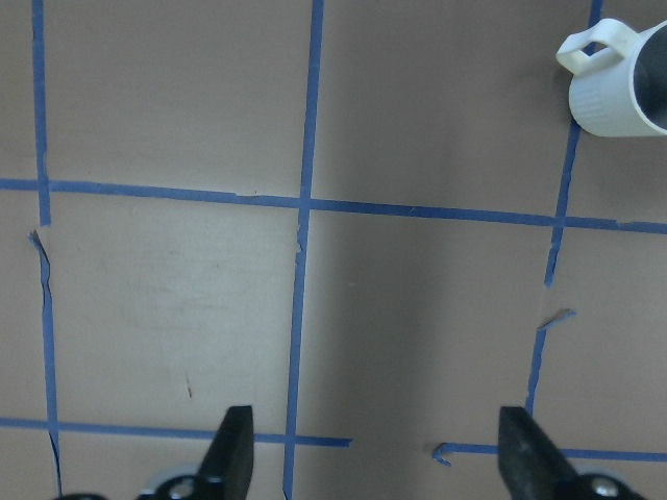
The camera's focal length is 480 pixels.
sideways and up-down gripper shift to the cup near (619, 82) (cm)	right by 19.5; up by 16.0
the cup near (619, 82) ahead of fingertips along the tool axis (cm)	20.9
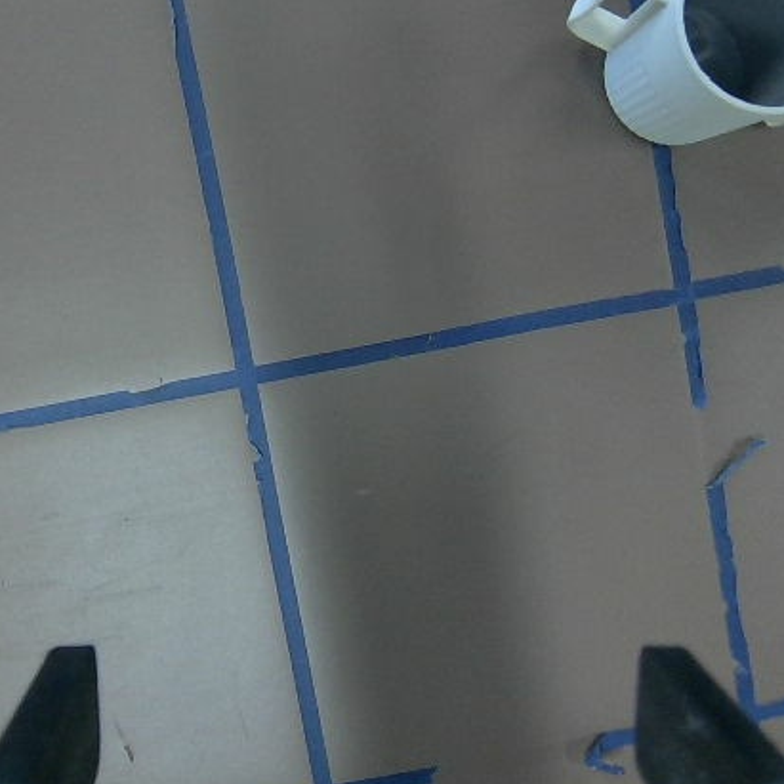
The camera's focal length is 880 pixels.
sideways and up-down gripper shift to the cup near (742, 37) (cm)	right by 22.0; up by 18.7
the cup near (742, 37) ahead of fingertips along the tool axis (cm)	31.5
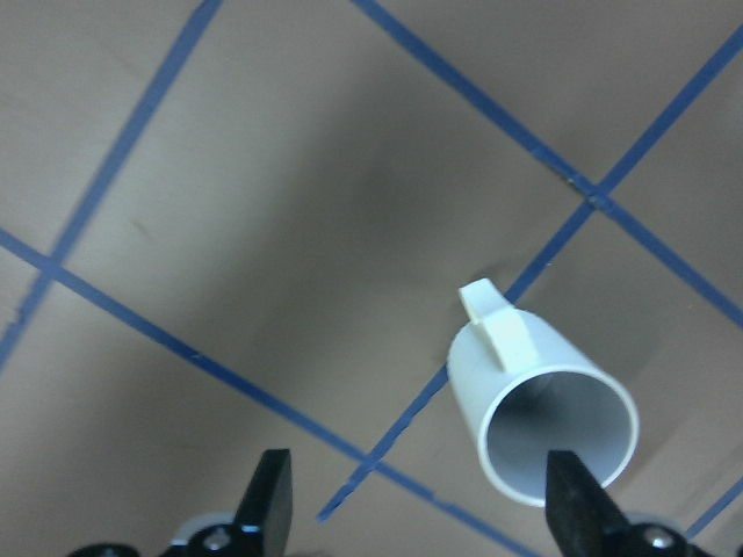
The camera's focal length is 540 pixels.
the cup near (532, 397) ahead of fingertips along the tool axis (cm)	18.9
